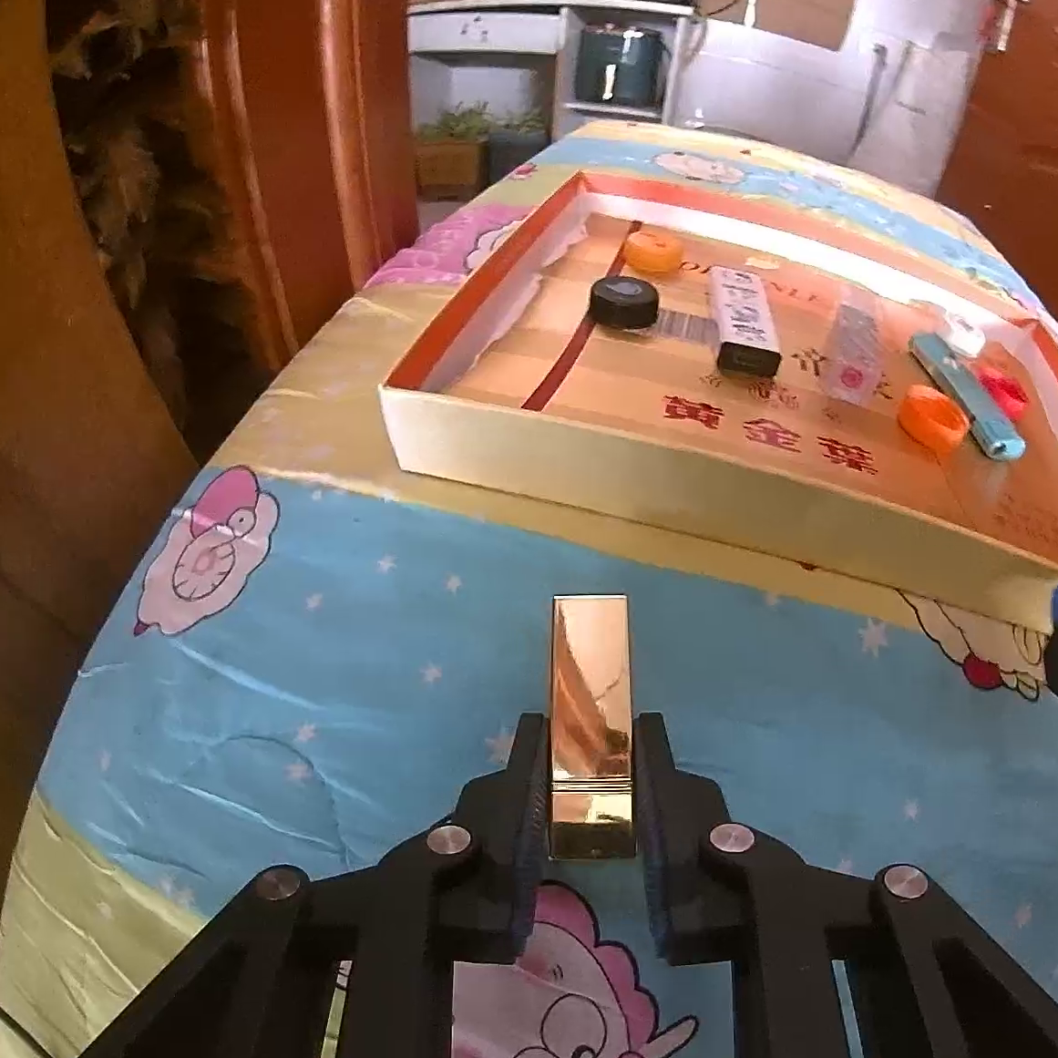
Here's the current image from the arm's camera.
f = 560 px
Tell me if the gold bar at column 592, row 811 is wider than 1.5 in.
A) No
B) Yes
A

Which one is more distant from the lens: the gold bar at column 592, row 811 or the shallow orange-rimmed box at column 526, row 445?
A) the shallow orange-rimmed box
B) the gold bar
A

